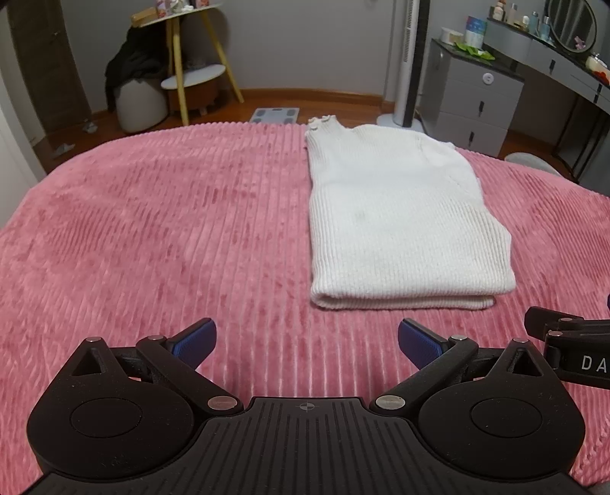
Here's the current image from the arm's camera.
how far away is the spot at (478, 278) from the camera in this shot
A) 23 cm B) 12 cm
A

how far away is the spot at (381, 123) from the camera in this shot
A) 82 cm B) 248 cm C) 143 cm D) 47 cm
C

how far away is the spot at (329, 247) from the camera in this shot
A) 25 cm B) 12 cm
A

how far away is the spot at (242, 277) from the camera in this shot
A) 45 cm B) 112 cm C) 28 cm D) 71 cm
C

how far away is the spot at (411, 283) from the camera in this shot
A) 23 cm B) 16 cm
A

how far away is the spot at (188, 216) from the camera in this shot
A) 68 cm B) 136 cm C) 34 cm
C

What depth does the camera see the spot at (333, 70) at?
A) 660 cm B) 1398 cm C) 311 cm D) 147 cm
D

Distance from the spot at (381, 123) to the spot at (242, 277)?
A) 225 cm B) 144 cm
B

